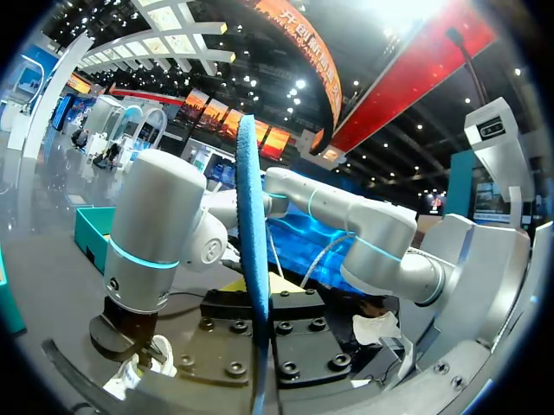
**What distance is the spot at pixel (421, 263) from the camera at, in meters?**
About 0.295 meters.

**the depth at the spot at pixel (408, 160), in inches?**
About 215.9 inches.

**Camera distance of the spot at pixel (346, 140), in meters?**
About 5.655 meters.

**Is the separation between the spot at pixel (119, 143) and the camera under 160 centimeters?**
Nope.

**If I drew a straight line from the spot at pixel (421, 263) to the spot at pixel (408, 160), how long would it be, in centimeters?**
About 745.9 centimeters.

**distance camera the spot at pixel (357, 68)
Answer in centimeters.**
About 318.4 centimeters.

